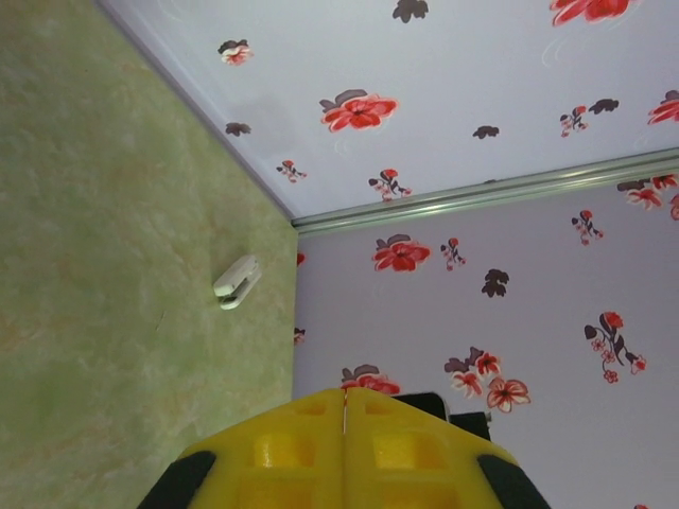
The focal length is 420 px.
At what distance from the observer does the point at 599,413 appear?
653 mm

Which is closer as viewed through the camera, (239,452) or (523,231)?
(239,452)

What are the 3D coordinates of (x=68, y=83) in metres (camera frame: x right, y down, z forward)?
(-0.266, -0.168, 0.405)

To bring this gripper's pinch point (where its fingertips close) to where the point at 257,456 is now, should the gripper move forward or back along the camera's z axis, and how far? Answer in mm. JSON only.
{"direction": "back", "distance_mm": 25}

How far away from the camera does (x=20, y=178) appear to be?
345mm

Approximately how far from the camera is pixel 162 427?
0.455 metres

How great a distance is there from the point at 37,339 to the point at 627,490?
2.533ft

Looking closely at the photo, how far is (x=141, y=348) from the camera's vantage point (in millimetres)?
444

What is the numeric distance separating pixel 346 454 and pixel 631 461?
0.757m

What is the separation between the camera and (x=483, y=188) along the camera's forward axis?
0.834 meters

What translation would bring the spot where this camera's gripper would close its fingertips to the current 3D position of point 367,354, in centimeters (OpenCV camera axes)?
(5.3, 16.4, 71.0)

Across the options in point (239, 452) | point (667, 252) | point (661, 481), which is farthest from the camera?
point (667, 252)

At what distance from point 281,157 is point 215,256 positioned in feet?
0.786

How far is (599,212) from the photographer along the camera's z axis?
30.33 inches

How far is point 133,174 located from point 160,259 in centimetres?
10.2

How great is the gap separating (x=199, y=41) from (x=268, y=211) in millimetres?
328

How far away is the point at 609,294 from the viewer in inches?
28.14

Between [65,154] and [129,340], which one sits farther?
[129,340]

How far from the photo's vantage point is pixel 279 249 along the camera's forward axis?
0.816m

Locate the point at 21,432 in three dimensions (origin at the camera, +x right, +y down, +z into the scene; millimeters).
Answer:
(-244, 137, 317)

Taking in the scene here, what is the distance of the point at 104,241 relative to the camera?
418 mm

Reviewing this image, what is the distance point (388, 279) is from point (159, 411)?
512 millimetres

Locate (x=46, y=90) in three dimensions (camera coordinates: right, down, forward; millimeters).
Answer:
(-270, -150, 380)

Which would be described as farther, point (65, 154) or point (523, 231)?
point (523, 231)

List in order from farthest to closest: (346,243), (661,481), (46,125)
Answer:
1. (346,243)
2. (661,481)
3. (46,125)

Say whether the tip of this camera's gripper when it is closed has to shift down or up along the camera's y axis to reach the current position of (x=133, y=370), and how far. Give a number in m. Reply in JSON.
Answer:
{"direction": "down", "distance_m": 0.091}

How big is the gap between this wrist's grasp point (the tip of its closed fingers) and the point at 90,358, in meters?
0.375
